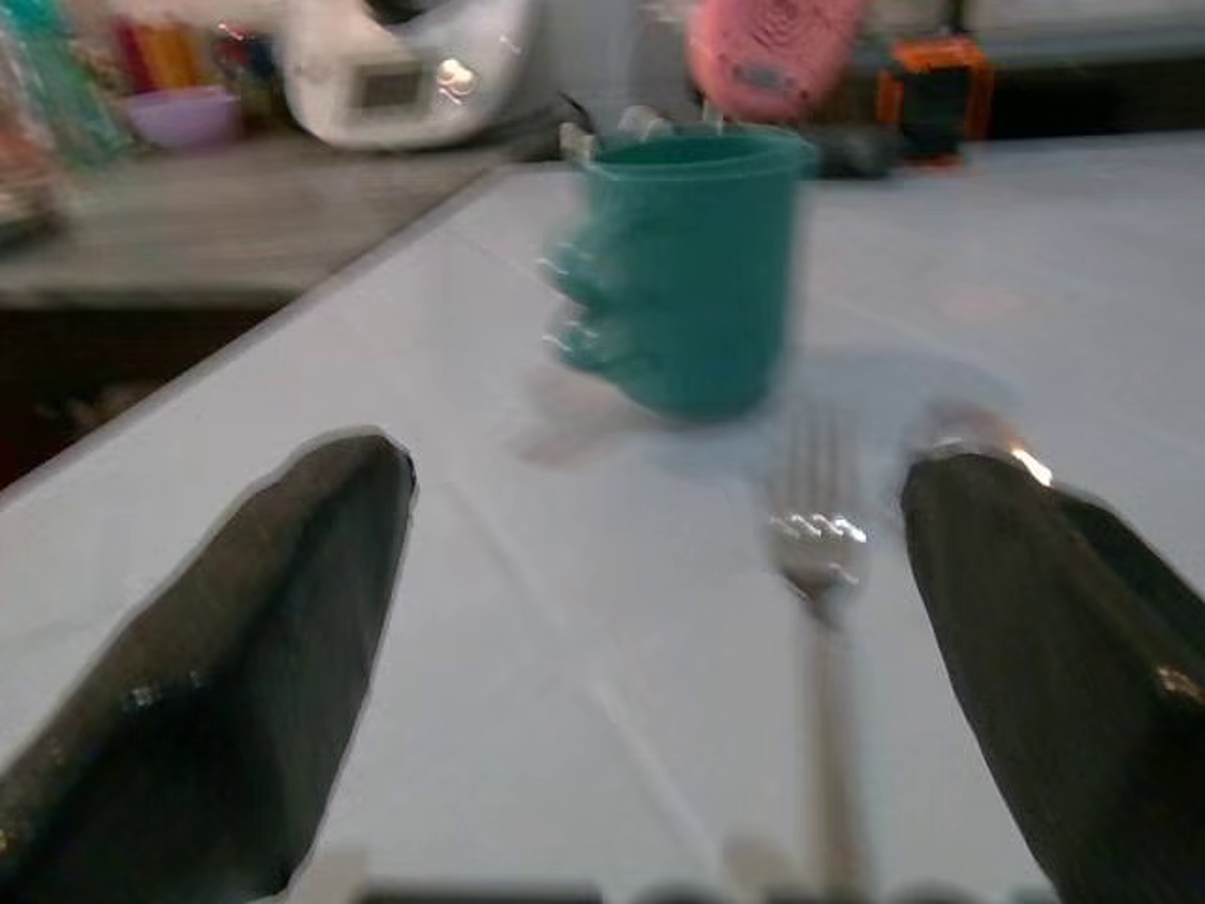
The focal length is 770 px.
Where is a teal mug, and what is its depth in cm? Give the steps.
Location: (674, 264)
Edge pixels: (553, 244), (789, 284)
Size in the image = √((789 − 553)² + (284 − 244)²) = 239 px
Physical size ≈ 8.1 cm
Distance from the camera = focal length × physical size / size in the image = 770 × 8.1 / 239 = 26.1 cm
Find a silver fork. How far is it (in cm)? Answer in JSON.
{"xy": [818, 545], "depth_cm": 22.4}
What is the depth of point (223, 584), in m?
0.06
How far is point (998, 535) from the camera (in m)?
0.08
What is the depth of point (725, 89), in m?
0.62
